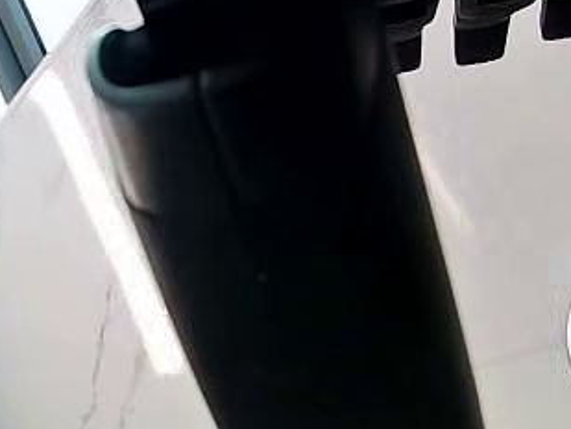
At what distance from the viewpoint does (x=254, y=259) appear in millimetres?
52

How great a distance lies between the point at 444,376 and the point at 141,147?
0.127 feet

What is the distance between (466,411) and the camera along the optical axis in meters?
0.061

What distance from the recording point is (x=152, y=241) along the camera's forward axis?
55 mm

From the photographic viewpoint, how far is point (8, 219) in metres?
0.910

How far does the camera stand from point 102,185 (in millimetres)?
791

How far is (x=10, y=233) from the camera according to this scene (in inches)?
35.96

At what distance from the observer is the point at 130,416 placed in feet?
2.604

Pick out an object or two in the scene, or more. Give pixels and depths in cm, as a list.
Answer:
- marble wall (97, 394): 82.9 cm

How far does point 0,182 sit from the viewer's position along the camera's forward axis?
0.915m

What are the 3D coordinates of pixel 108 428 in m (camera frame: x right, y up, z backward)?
(-0.272, -0.329, -0.821)

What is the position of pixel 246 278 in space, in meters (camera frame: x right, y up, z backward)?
(-0.004, -0.006, -0.053)
